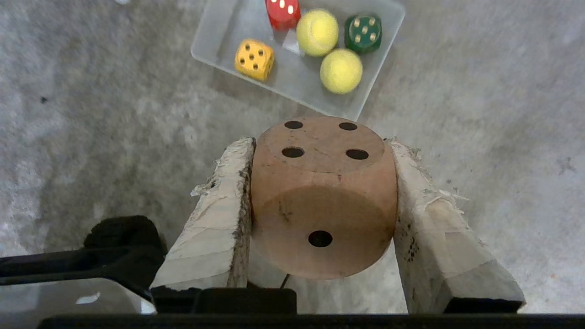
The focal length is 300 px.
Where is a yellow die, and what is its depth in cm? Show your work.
Pixel: (254, 54)
Opposite edges: (237, 52), (272, 66)
Apparent size = √((272 − 237)² + (66 − 52)²) = 38 px
Physical size ≈ 5.7 cm
Depth = focal length × physical size / apparent size = 300 × 5.7 / 38 = 45.0 cm
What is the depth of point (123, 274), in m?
0.304
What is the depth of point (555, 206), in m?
0.509
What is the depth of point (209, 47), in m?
0.491
